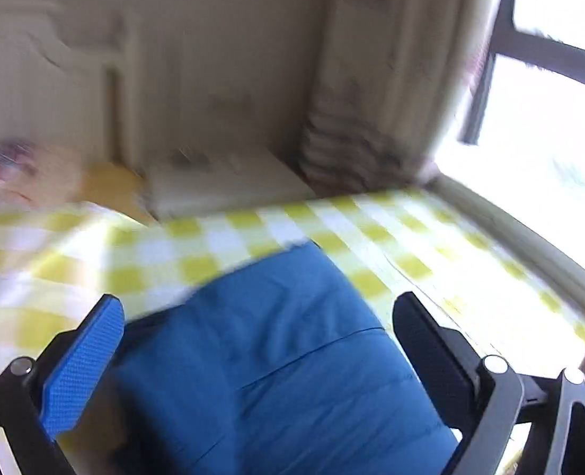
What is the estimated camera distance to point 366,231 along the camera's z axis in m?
0.63

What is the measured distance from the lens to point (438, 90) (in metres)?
0.70

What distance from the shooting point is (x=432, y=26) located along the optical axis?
2.238ft

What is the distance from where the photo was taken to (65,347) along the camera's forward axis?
0.07 m

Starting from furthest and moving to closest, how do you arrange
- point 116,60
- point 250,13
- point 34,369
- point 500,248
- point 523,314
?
point 250,13, point 116,60, point 500,248, point 523,314, point 34,369

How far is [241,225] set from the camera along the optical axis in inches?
22.98

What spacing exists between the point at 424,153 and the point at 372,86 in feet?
1.18

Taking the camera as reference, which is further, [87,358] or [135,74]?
[135,74]

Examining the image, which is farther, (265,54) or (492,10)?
(265,54)

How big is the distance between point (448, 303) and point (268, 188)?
0.70 meters

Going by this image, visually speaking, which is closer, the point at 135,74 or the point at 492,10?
the point at 492,10

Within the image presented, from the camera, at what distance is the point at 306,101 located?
4.326 ft

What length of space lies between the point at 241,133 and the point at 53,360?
1290 mm

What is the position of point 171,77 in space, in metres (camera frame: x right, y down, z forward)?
(-0.420, -0.565, 1.013)

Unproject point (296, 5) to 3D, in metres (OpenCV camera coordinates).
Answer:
(0.039, -0.899, 1.054)

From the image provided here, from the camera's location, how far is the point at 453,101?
68.7 centimetres

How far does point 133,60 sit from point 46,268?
85.5 cm

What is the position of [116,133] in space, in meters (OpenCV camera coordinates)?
(-0.615, -0.360, 0.998)

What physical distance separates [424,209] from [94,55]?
1100mm

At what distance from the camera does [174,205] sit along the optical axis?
88.4 cm

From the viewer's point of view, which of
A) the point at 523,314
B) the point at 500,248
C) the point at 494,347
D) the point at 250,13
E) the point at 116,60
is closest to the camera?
the point at 494,347

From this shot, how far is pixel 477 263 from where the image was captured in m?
0.60

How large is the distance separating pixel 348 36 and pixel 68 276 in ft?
3.47
